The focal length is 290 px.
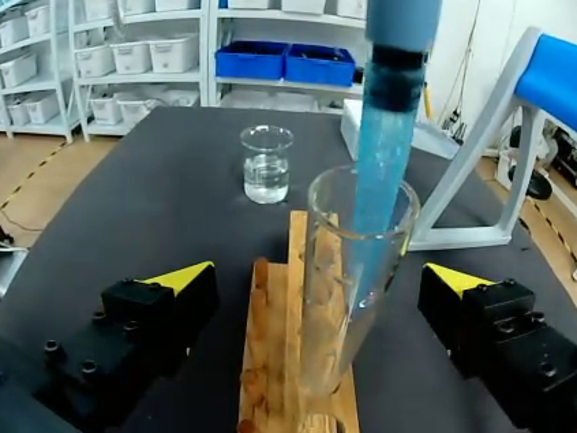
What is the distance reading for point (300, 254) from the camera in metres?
0.199

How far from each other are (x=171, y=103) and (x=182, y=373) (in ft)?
6.596

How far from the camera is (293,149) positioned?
48.6cm

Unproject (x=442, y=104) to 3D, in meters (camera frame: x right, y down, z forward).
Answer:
(1.361, -0.957, 2.142)

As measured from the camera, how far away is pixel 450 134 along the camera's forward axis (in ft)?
7.357

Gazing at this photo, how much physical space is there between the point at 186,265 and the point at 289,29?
83.90 inches

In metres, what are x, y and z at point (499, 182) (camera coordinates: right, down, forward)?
(1.659, -0.203, 1.821)

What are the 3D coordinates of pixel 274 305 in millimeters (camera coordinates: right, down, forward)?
(-13, 78, 245)

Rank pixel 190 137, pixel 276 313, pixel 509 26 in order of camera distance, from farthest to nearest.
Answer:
pixel 509 26
pixel 190 137
pixel 276 313

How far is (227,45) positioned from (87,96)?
1.309 metres

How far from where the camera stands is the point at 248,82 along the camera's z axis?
62.27 inches

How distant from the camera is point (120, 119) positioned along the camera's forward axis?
194.0 centimetres

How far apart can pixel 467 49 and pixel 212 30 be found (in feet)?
6.619

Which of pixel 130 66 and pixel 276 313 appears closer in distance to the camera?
pixel 276 313

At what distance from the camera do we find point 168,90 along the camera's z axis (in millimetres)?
1903

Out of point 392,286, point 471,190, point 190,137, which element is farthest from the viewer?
point 190,137

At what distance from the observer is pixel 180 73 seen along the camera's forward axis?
160.7cm

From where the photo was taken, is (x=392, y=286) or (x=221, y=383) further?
(x=392, y=286)

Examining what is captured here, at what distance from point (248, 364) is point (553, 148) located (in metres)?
3.151

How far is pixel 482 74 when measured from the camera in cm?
192.0

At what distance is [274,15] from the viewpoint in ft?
4.347

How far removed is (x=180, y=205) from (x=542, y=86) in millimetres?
416

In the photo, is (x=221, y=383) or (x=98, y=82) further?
(x=98, y=82)
